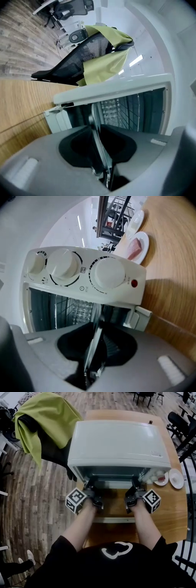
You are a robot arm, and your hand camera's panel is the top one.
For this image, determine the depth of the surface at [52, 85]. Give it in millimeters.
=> Its depth is about 116 mm.
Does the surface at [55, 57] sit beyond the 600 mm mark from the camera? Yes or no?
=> Yes
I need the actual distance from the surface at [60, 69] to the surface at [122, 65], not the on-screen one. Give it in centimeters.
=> Roughly 53.6 cm.
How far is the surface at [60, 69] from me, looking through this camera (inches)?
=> The depth is 11.3 in.
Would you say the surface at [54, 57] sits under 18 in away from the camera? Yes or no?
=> No
